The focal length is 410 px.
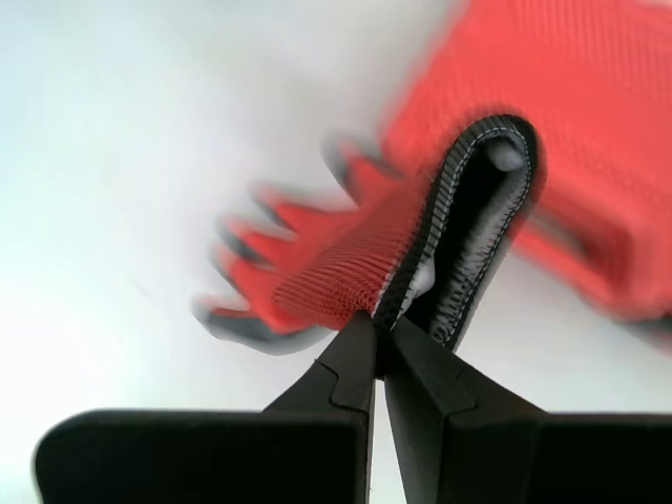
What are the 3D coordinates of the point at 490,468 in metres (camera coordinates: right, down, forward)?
(0.017, 0.024, 0.045)

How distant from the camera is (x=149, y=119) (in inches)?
11.57

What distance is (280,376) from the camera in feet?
0.928

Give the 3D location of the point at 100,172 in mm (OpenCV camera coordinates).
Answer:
(-176, -59, 292)

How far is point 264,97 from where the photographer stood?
295mm

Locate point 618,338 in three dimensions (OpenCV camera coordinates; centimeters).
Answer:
(19.4, 5.9, 28.2)

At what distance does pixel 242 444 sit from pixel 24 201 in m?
0.342

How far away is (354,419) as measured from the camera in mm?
35

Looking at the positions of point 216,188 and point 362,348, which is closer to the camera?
point 362,348

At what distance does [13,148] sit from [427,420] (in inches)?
13.97

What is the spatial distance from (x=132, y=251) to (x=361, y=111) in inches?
7.61

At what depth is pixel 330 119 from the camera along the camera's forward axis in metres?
0.295

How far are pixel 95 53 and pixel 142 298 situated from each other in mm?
183

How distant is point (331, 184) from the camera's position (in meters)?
0.292

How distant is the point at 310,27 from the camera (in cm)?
29.7

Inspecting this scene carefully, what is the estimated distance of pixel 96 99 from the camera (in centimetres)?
29.4

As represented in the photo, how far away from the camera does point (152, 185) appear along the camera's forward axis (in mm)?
292

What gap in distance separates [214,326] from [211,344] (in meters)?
0.014

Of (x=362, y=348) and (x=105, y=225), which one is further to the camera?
(x=105, y=225)
